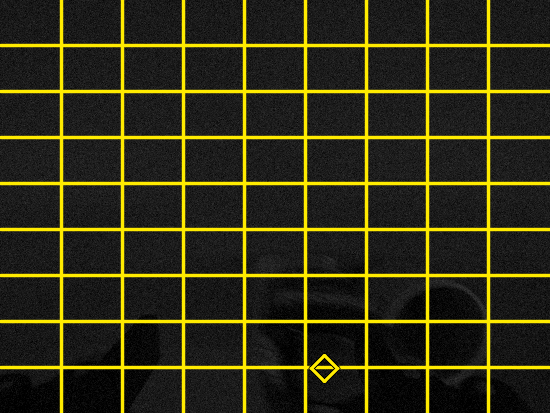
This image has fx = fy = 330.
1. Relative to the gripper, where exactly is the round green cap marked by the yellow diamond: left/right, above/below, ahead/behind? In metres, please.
right: 0.037m, down: 0.029m and forward: 0.021m
